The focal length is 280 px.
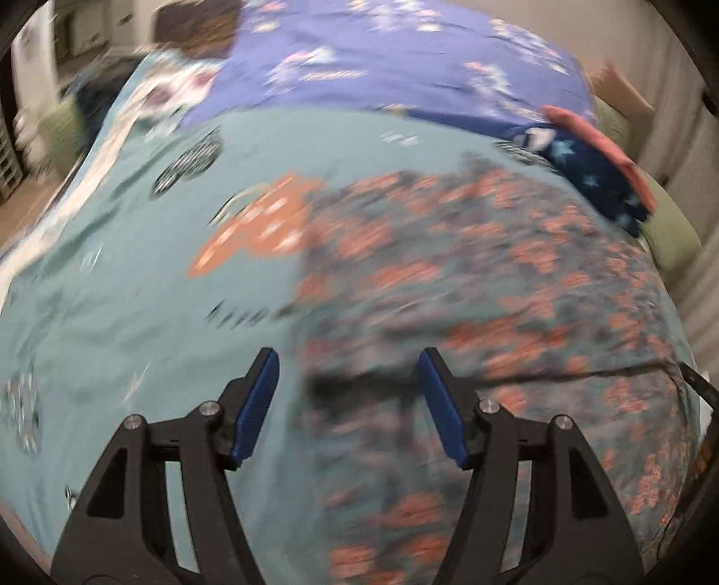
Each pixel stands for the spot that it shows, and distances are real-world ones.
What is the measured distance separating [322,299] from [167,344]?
0.422 feet

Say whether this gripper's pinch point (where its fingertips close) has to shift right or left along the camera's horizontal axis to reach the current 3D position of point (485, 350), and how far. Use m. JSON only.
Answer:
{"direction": "right", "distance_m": 0.079}

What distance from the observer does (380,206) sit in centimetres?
21.1

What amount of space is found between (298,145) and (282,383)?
29.9cm

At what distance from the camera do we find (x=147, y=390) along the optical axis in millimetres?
151

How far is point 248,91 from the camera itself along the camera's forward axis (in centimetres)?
58.9

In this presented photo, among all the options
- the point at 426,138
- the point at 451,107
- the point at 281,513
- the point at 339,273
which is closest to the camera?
the point at 281,513

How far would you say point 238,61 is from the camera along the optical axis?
64.7 centimetres

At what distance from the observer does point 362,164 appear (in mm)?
270

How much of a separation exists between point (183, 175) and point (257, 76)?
1.646 feet

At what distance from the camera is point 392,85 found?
0.577 meters

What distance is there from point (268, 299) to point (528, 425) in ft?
0.521

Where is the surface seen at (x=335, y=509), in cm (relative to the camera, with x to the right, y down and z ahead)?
(-0.5, 9.5, 9.0)

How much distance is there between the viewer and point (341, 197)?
221 millimetres

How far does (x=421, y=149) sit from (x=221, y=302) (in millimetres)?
273

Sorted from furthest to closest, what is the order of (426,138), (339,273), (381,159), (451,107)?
(451,107)
(426,138)
(381,159)
(339,273)

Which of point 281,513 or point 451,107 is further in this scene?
point 451,107

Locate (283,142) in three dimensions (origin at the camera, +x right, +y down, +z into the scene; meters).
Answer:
(-0.088, -0.194, 0.336)

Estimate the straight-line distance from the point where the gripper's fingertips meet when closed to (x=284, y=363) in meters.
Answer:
0.038

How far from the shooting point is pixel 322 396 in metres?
0.122

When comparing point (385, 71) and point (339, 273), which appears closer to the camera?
point (339, 273)

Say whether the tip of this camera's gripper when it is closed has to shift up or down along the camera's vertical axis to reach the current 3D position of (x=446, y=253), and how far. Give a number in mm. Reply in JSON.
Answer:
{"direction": "up", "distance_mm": 57}

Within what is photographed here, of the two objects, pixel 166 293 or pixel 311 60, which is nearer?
pixel 166 293

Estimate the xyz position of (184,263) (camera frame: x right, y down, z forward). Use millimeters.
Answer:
(-163, -22, 242)

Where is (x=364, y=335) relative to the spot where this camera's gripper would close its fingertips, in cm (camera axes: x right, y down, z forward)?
(0.9, -0.8, 1.6)

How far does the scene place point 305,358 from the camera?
0.137 meters

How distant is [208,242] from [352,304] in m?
0.177
